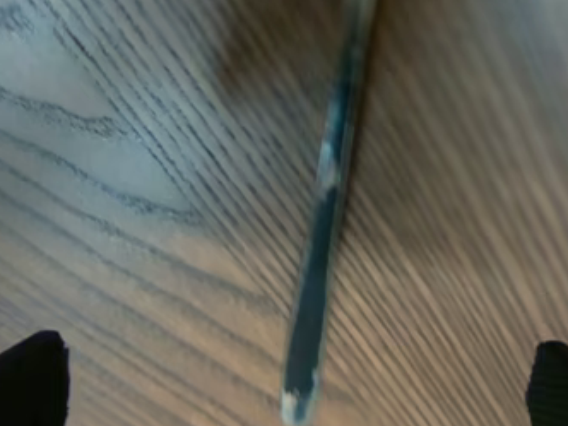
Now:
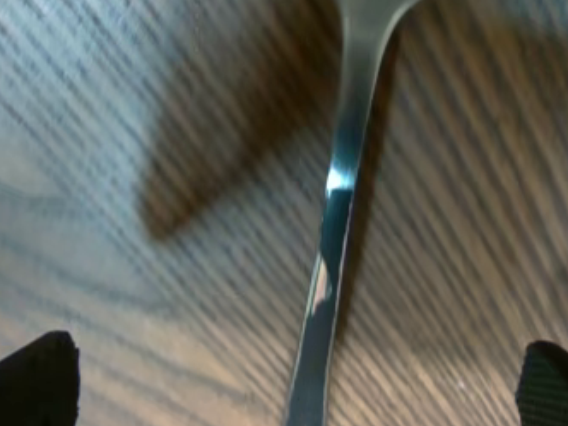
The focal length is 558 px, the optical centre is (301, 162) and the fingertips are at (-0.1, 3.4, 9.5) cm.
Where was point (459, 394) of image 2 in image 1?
[438, 281]
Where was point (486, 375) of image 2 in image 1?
[460, 262]
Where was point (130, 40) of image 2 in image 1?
out of view
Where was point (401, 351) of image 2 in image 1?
[390, 242]
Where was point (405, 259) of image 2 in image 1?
[392, 157]
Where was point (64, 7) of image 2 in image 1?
out of view
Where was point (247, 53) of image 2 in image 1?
out of view
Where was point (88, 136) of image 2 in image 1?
[139, 60]
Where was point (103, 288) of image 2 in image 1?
[141, 201]
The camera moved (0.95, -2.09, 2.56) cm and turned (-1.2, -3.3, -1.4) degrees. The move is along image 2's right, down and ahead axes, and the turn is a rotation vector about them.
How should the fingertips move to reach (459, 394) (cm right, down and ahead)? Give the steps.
Same point in image 1: (438, 281)
Lens distortion: small
With the camera's turn undone = (438, 281) rotated by (1.2, 3.3, 1.4) degrees = (469, 274)
Shift in y = 274 - 394 = -120 px
Pixels from centre = 274 - 162 = 112 px
Depth = (focal length * move down - pixels from centre * move ahead) / shift = (558 * (-2.09) - 112 * 2.56) / (-120) = (-1166.22 - 286.72) / (-120) = -1452.94 / (-120) = 12.1 cm
Right of the camera = (x - centre x) * depth / focal length = (459 - 301) * 12.1 / 558 = 3.4 cm
Down from the camera = (y - centre y) * depth / focal length = (394 - 162) * 12.1 / 558 = 5.0 cm
Offset = (right, down, depth) - fingertips = (3.4, 5.0, 12.1) - (-0.1, 3.4, 9.5) = (3.5, 1.6, 2.6) cm
Would the fingertips close on that exact spot? no
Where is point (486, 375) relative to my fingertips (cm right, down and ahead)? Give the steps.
Same point in image 1: (460, 262)
Lens distortion: small
With the camera's turn undone = (460, 262) rotated by (1.2, 3.3, 1.4) degrees = (492, 256)
Shift in y = 256 - 375 = -119 px
Pixels from centre = 256 - 162 = 94 px
Depth = (focal length * move down - pixels from centre * move ahead) / shift = (558 * (-2.09) - 94 * 2.56) / (-119) = (-1166.22 - 240.64) / (-119) = -1406.86 / (-119) = 11.8 cm
Right of the camera = (x - centre x) * depth / focal length = (486 - 301) * 11.8 / 558 = 3.9 cm
Down from the camera = (y - centre y) * depth / focal length = (375 - 162) * 11.8 / 558 = 4.5 cm
Offset = (right, down, depth) - fingertips = (3.9, 4.5, 11.8) - (-0.1, 3.4, 9.5) = (4.0, 1.1, 2.3) cm
Would the fingertips close on that exact spot? no
